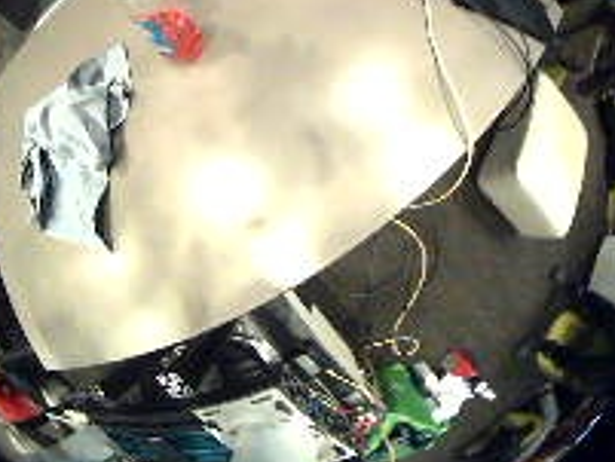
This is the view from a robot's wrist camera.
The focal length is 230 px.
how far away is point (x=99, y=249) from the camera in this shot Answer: 293 millimeters.
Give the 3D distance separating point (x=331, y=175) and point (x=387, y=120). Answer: 107 millimeters.
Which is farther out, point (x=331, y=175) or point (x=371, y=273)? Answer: Point (x=371, y=273).
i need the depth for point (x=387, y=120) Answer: 276 millimeters.
